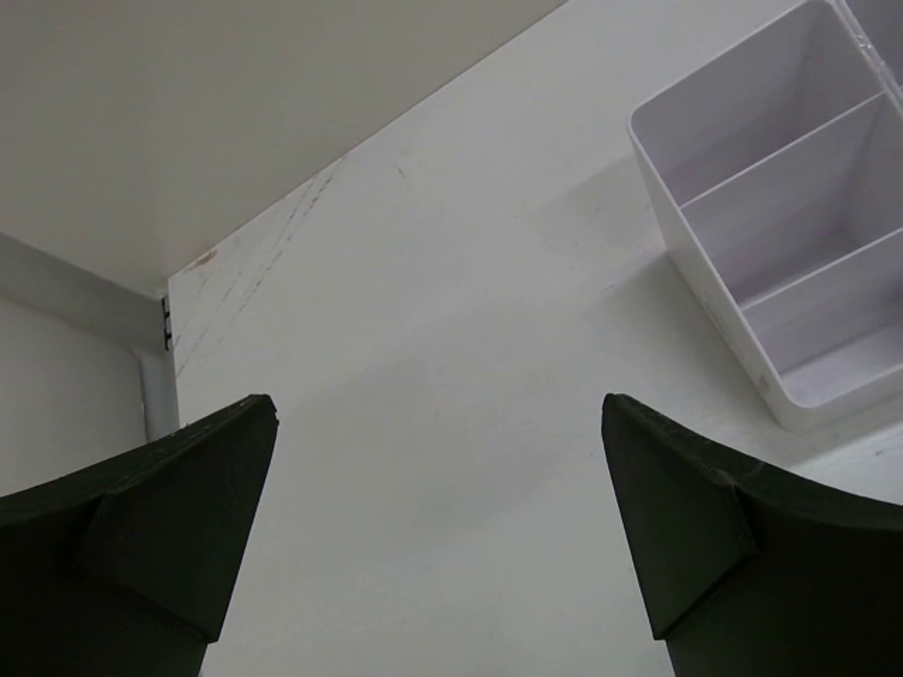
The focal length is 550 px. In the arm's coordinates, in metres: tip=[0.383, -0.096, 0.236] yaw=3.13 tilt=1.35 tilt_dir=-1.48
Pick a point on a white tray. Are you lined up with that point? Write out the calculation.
White tray: pixel (810, 306)
Where the gripper would land if it went straight down: (604, 514)
Gap right in the picture: about 0.122 m
Gap up in the picture: about 0.080 m
Picture right, in the arm's axes = (cos(yaw), sin(yaw)) = (cos(3.13), sin(3.13)) = (-1.000, 0.012)
Picture up, in the arm's axes = (-sin(yaw), cos(yaw)) = (-0.012, -1.000)
Move = gap right * picture right + gap up * picture up = 0.122 * (-1.000, 0.012) + 0.080 * (-0.012, -1.000) = (-0.123, -0.079) m
Goal = tip + move = (0.383, -0.096) + (-0.123, -0.079) = (0.260, -0.175) m
Distance to move = sqrt((-0.123)^2 + (-0.079)^2) = 0.146 m
Lined up (within 0.02 m)? 0.146 >= 0.02, so no
